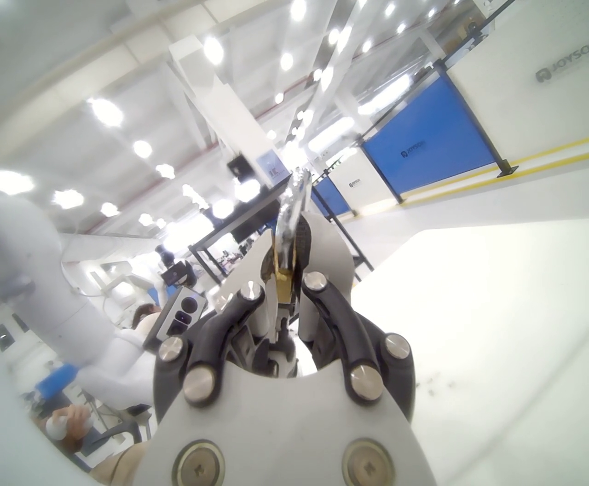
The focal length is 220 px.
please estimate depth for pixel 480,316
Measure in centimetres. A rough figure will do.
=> 32cm
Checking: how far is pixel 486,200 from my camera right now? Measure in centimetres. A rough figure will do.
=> 177cm
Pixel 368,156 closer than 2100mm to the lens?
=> nope
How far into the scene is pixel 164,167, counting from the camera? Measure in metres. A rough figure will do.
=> 4.77m
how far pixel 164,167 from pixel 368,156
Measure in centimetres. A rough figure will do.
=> 423cm
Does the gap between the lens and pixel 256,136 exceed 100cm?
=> yep
